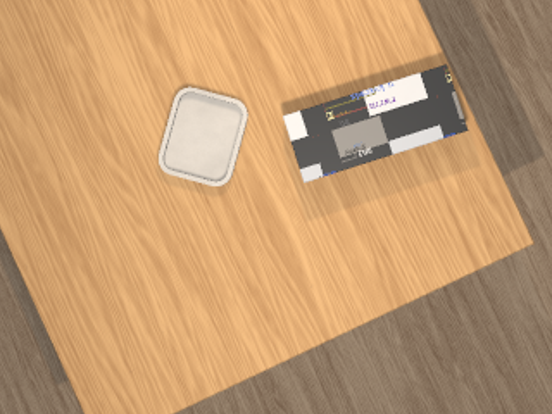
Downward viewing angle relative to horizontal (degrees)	87
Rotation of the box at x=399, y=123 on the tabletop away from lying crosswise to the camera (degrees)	18
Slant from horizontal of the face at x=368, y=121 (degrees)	0
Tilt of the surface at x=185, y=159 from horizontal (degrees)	0
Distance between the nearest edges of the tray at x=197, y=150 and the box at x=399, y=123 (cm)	4.9
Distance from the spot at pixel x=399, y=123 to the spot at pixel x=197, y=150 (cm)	27.6
